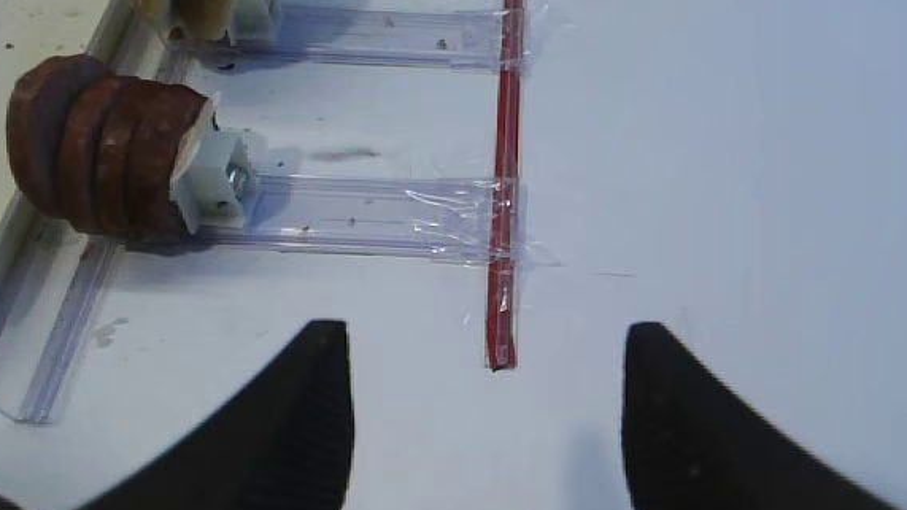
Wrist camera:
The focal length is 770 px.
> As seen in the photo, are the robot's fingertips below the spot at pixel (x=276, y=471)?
no
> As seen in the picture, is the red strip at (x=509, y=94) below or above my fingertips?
above
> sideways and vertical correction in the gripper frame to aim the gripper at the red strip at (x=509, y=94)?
right 12 mm, then down 32 mm
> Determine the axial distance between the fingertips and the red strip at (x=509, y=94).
266 mm
